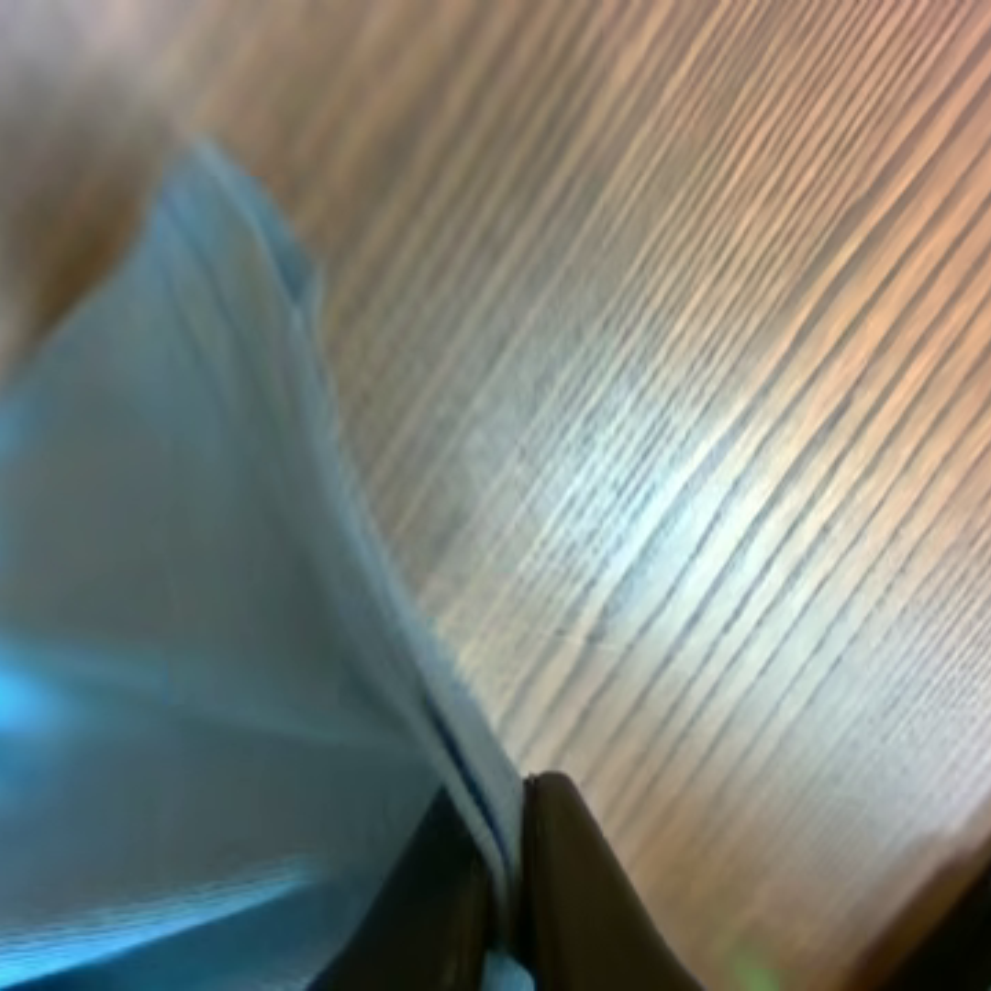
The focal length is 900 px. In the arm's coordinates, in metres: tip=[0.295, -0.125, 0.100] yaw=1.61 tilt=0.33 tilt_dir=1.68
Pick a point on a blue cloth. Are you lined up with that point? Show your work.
Blue cloth: at (64, 725)
Spot straight below the gripper: (351, 477)
Offset right in the picture ≈ -0.063 m
Offset up in the picture ≈ -0.046 m
Picture right, in the arm's axes = (cos(yaw), sin(yaw)) = (cos(1.61), sin(1.61)) = (-0.039, 0.999)
Picture up, in the arm's axes = (-sin(yaw), cos(yaw)) = (-0.999, -0.039)
Move = offset right * picture right + offset up * picture up = -0.063 * (-0.039, 0.999) + (-0.046) * (-0.999, -0.039) = (0.048, -0.061) m
Target = tip + move = (0.295, -0.125) + (0.048, -0.061) = (0.343, -0.186) m
Length of the move = sqrt(0.048^2 + (-0.061)^2) = 0.078 m
Lined up (within 0.02 m)? 0.078 >= 0.02, so no
